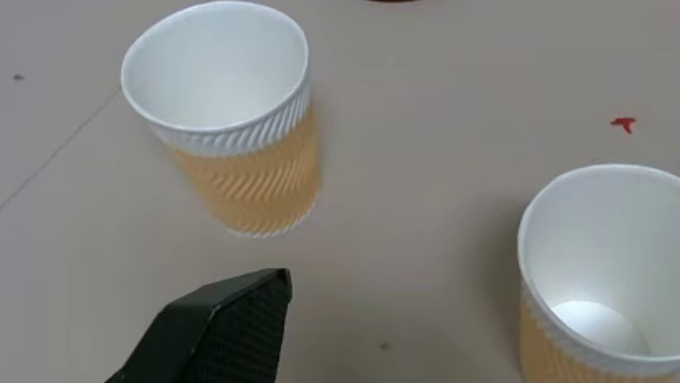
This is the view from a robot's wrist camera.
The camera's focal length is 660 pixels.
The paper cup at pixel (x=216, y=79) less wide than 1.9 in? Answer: No
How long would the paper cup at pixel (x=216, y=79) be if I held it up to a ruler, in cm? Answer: 10.0 cm
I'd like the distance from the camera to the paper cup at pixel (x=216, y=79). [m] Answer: 0.287 m
